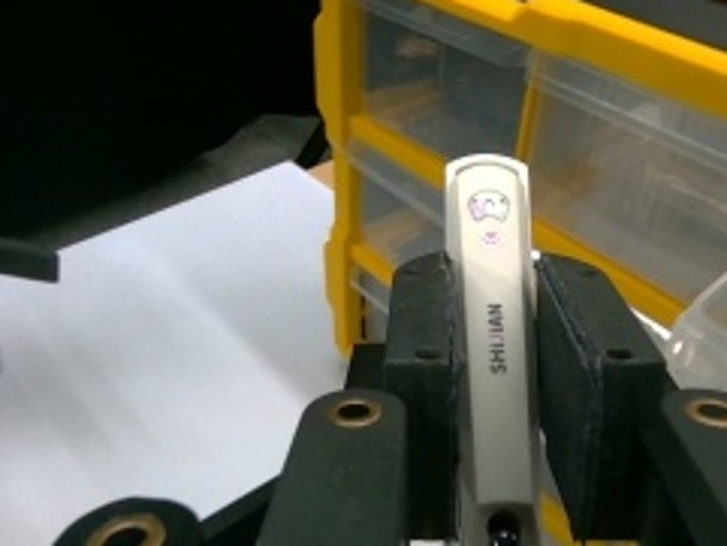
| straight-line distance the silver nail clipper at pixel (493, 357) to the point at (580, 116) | 19.2 centimetres |
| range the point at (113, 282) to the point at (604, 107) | 48.3 centimetres |
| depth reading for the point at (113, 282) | 60.1 centimetres |
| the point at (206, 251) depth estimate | 63.3 centimetres |
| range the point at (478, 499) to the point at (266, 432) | 40.0 centimetres |
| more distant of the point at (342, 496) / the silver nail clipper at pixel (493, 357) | the silver nail clipper at pixel (493, 357) |
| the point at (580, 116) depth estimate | 26.0 centimetres |
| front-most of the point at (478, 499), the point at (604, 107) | the point at (478, 499) |
